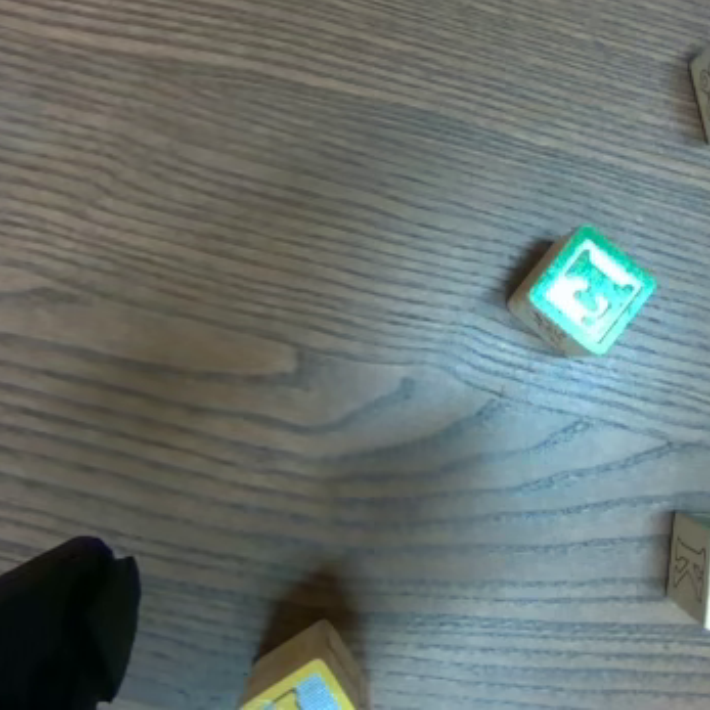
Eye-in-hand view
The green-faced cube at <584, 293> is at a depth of 8.0 inches.
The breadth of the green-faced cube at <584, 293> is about 1.3 inches.
